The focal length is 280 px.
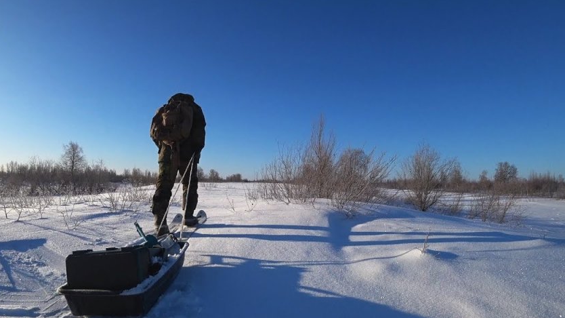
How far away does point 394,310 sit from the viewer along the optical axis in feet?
6.12

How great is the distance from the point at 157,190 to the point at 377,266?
2787 mm

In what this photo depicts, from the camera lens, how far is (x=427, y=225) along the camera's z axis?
377 cm

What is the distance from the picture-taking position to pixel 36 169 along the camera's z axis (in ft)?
61.9

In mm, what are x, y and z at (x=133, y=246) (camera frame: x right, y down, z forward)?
(-1076, 631, 1930)

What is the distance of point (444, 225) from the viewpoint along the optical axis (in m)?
3.92

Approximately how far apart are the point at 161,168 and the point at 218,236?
123 centimetres

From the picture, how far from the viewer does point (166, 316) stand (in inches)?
70.9

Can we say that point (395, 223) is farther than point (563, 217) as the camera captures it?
No

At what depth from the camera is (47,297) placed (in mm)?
2040

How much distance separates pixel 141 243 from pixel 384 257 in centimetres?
222

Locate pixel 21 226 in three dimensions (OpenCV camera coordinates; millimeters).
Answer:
(-3419, 893, 3445)

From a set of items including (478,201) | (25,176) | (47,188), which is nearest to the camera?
(478,201)

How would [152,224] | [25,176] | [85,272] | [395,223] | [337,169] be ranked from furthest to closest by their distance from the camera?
1. [25,176]
2. [337,169]
3. [152,224]
4. [395,223]
5. [85,272]

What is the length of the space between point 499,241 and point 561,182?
1342 inches

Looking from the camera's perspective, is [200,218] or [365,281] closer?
[365,281]

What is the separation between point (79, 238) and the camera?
3340 millimetres

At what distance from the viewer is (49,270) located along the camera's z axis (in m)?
2.47

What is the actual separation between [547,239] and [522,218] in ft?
25.1

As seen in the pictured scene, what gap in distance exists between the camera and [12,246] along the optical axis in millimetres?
2805

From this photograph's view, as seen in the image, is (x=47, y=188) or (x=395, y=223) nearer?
(x=395, y=223)

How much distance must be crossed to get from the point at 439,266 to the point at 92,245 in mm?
3621

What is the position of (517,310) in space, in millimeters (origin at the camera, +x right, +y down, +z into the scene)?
(1447, 941, 1786)
